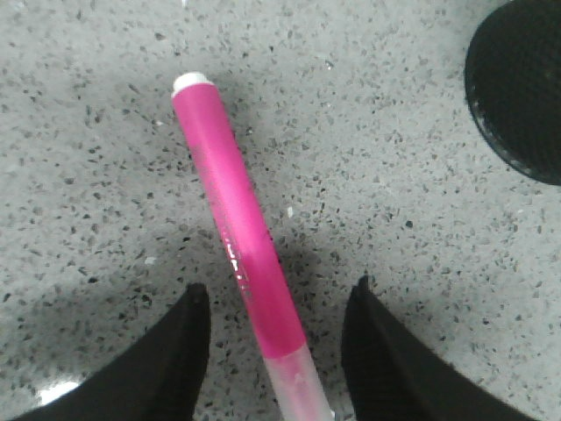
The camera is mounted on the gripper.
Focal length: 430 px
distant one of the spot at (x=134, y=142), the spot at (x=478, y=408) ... The spot at (x=134, y=142)
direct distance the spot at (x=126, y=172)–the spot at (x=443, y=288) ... 12.2cm
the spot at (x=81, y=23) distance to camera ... 15.3cm
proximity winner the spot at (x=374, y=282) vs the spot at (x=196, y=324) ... The spot at (x=196, y=324)
